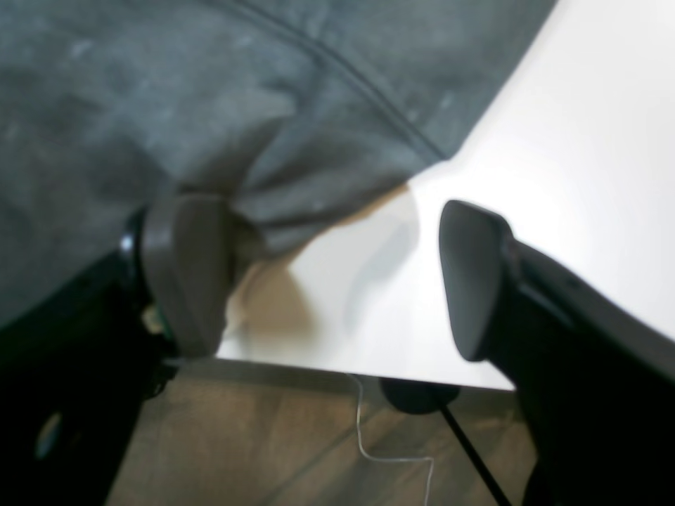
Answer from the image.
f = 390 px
**What distance separates pixel column 368, row 332 from the camera?**
12.7 centimetres

**What distance separates pixel column 311, row 229 from the camera?**
11.5 centimetres

**What distance separates pixel column 579, row 182 from the camera?**
12.2 centimetres

**What distance separates pixel column 280, row 258 from the camera?**
11.7 centimetres

**What distance separates pixel column 256, row 353 from the camera?**
12.4 centimetres

**What distance separates pixel column 131, row 31 from the camera?**
9.7 centimetres

**What's the range from the camera to pixel column 55, row 22?**
9.3 centimetres

